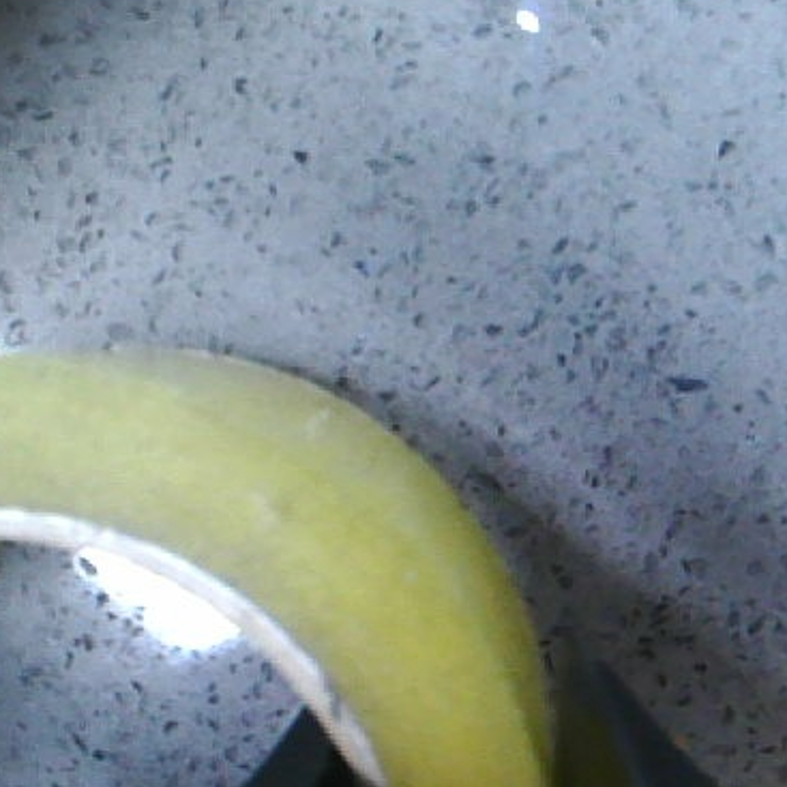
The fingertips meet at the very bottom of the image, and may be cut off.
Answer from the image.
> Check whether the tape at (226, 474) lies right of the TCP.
no
